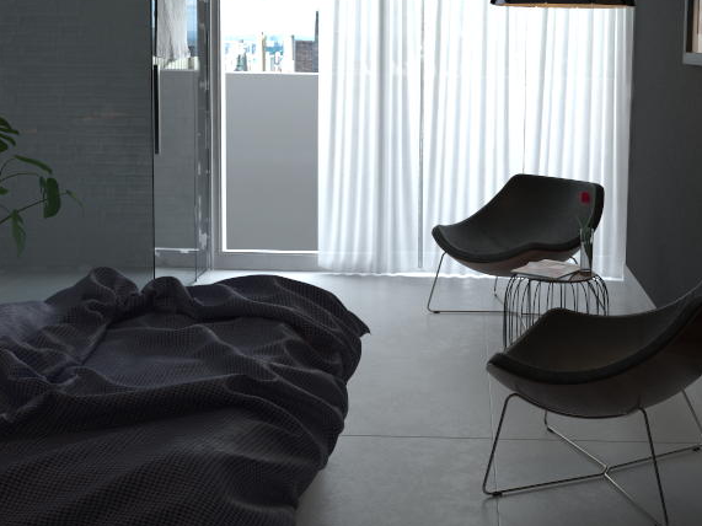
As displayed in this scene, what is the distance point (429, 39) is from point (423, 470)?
3295 mm

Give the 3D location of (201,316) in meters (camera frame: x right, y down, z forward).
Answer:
(-0.46, 0.16, 3.41)

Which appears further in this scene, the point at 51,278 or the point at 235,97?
the point at 235,97

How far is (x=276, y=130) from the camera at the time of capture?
6.60 meters

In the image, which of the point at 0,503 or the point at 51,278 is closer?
the point at 0,503

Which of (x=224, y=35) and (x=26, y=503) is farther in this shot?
(x=224, y=35)

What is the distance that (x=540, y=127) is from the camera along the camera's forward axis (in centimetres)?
626

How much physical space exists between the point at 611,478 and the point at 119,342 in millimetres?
1629

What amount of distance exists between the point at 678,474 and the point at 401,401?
1.17 m

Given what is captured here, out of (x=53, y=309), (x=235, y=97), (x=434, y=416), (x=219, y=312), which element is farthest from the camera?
(x=235, y=97)

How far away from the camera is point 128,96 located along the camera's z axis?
5.37 metres

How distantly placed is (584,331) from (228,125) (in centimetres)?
336

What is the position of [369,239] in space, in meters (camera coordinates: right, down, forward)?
(0.11, -0.15, 6.56)

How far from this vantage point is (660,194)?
208 inches

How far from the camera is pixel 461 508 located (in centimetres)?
338

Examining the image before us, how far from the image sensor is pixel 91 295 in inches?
138

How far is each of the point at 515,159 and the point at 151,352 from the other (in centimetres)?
363

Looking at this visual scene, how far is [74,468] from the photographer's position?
2460 mm

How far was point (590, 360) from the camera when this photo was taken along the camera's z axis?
377cm

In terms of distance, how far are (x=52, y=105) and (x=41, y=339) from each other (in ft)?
8.02

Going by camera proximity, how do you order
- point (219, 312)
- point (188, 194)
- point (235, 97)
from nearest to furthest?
point (219, 312) < point (188, 194) < point (235, 97)

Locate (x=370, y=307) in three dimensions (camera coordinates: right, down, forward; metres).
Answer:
(0.11, 0.23, 5.81)

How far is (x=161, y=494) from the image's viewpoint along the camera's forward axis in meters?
2.37
